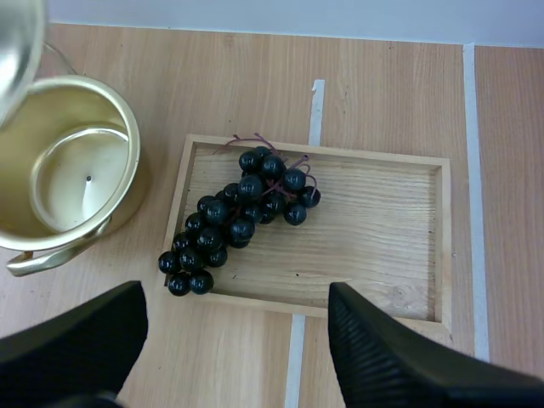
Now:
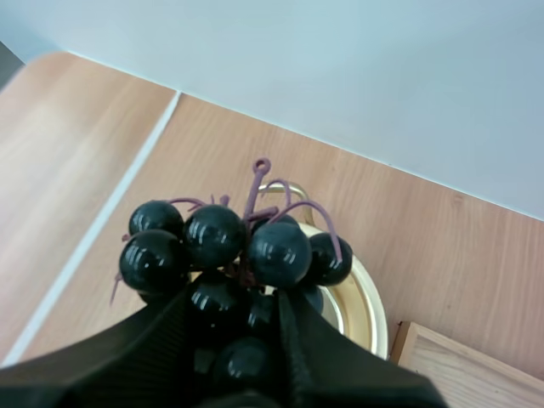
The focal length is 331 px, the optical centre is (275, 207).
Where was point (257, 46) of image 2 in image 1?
out of view
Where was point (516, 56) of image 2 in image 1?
out of view
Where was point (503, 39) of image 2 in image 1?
out of view
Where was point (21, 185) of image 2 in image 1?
out of view
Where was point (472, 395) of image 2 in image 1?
hidden
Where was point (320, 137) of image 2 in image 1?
[103, 21]
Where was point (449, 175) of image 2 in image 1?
[209, 17]
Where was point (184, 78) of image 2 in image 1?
out of view
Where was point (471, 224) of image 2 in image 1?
[241, 55]
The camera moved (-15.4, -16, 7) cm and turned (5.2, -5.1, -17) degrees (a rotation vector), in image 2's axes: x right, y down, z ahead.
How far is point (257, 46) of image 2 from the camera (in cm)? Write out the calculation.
Same point in image 1: out of view, so can't triangulate
Depth ≈ 28.0 cm
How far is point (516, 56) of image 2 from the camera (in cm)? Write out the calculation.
Same point in image 1: out of view, so can't triangulate
Depth ≈ 19.3 cm
